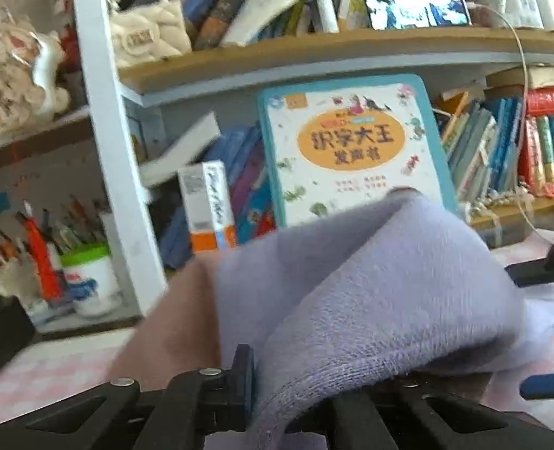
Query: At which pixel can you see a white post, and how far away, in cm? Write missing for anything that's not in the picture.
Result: (109, 109), 45.8 centimeters
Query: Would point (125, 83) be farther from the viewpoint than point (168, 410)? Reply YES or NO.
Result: YES
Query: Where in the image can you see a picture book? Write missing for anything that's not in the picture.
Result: (352, 147)
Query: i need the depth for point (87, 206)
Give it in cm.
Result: about 70.2 centimeters
